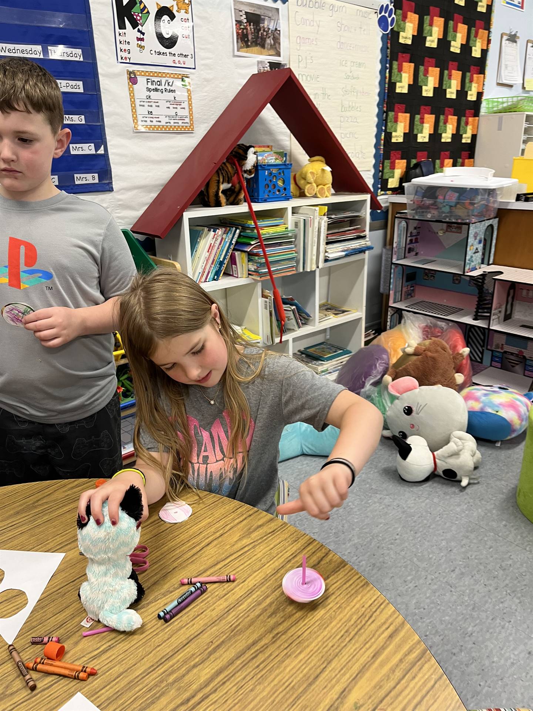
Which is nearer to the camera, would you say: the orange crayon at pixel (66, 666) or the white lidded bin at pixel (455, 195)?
the orange crayon

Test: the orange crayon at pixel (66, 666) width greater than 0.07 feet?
no

